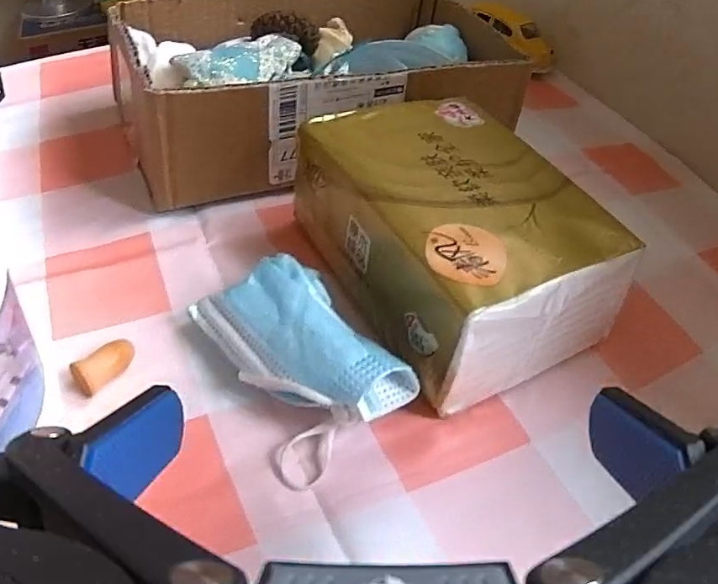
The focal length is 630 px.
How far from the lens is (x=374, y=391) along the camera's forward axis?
0.206 metres

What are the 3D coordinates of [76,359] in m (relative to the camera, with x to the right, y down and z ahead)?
(-0.115, 0.029, 0.238)

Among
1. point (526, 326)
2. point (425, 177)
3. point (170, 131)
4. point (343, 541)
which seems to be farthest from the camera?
point (170, 131)

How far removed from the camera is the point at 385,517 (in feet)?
0.670

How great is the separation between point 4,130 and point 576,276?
0.350 metres

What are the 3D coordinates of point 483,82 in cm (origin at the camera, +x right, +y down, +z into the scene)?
(6.9, -11.6, 33.1)

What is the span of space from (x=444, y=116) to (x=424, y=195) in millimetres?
67

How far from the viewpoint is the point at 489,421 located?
236 mm

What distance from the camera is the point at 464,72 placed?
0.319 meters

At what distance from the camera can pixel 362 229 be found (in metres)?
0.244

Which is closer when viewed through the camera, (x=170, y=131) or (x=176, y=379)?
(x=176, y=379)

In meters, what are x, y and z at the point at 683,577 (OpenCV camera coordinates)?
(0.033, 0.031, 0.054)

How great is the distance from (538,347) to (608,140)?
24.1 cm

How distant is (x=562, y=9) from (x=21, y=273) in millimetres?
453

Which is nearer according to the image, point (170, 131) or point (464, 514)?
point (464, 514)

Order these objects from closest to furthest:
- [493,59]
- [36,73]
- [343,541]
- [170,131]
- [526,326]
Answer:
[343,541] → [526,326] → [170,131] → [493,59] → [36,73]

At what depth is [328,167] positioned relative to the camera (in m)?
0.258

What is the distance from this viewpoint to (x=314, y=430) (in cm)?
21.9

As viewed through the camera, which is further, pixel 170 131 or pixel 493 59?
pixel 493 59

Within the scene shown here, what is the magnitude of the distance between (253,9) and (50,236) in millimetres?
197

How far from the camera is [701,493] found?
7.2 centimetres

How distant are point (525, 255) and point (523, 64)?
6.73 inches

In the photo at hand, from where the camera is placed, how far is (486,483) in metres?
0.217
